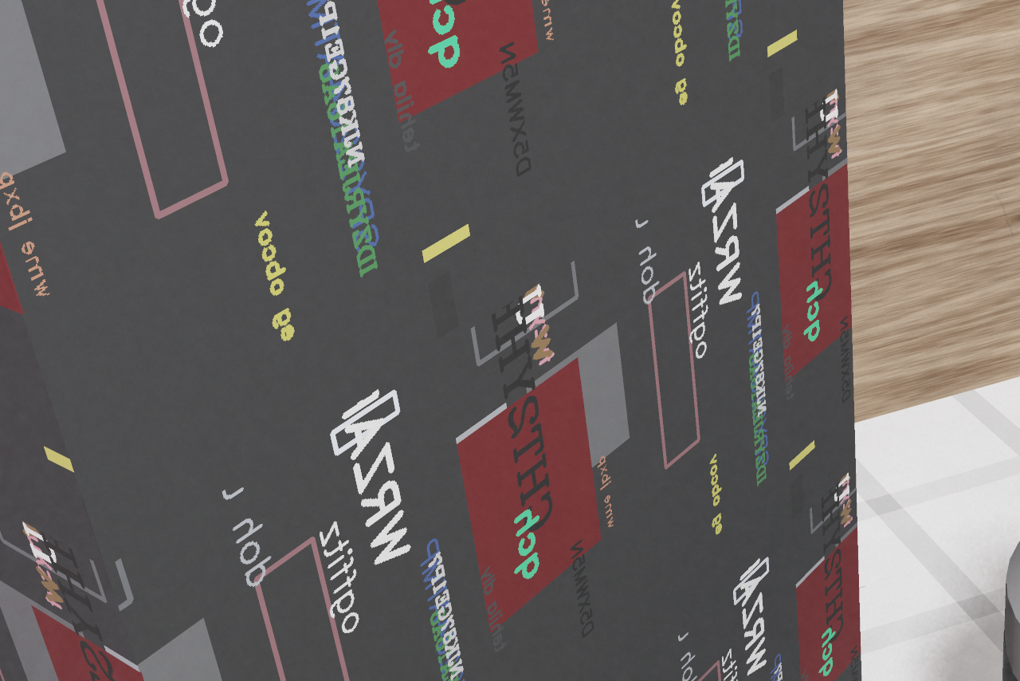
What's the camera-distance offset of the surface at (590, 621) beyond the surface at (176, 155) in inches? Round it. 4
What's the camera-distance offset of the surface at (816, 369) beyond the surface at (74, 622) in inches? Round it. 5
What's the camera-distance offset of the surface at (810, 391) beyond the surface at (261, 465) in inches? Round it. 5
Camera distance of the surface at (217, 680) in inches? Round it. 9
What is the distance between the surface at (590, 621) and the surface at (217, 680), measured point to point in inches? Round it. 4
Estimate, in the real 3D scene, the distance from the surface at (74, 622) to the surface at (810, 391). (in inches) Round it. 7
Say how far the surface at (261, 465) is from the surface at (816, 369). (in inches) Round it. 6
